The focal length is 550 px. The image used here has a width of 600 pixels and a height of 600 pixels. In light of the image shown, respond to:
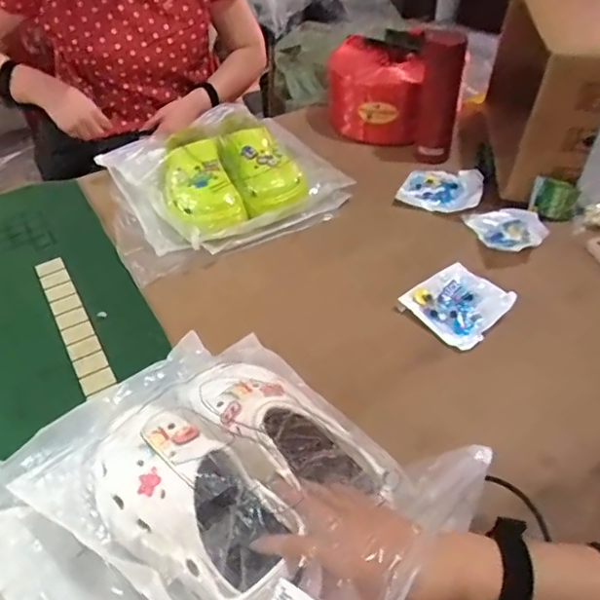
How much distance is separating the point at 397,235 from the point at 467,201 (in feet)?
0.460

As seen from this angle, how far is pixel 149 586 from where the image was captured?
44.5 cm

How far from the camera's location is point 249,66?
3.927ft

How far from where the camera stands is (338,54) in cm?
96.5

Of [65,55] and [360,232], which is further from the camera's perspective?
[65,55]

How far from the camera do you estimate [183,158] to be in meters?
0.844

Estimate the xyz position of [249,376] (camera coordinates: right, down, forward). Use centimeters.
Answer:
(-5.2, 7.9, 56.9)

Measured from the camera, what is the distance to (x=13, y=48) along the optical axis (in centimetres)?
107.5

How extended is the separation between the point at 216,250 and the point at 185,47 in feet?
1.496

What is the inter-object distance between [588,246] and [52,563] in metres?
0.762

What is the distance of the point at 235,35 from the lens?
44.36 inches

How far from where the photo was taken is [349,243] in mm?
792

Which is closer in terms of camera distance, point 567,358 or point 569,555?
point 569,555

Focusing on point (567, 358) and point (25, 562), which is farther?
point (567, 358)

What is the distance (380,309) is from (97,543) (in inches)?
17.50

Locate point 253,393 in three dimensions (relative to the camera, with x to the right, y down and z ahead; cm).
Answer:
(-4.7, 9.4, 55.5)

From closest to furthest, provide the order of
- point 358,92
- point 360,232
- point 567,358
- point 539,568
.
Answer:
point 539,568
point 567,358
point 360,232
point 358,92

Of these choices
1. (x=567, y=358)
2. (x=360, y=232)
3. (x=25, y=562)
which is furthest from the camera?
(x=360, y=232)

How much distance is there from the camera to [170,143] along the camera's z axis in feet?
2.923

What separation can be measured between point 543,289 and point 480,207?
0.201 meters

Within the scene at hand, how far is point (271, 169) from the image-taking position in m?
0.820

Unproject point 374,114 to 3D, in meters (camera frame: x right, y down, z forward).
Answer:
(0.129, -0.321, 0.956)

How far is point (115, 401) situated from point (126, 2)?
2.381 ft
